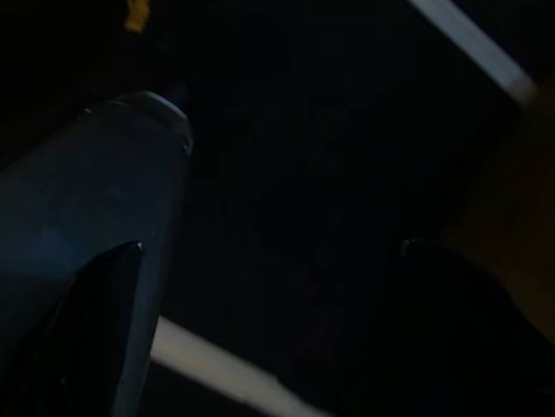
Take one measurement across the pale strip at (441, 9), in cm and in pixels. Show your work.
True size ≈ 3.7 cm
Opposite edges: (431, 21), (450, 1)
Size in pixels = √((450 - 431)² + (21 - 1)²) = 28 px
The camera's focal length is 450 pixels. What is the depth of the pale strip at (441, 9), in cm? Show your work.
Depth = focal length · true size / size in pixels = 450 · 3.7 / 28 = 59.5 cm
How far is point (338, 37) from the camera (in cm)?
56.8
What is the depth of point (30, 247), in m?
0.110
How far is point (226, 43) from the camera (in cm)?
55.6
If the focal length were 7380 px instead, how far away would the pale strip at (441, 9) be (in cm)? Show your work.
Depth = focal length · true size / size in pixels = 7380 · 3.7 / 28 = 975.2 cm
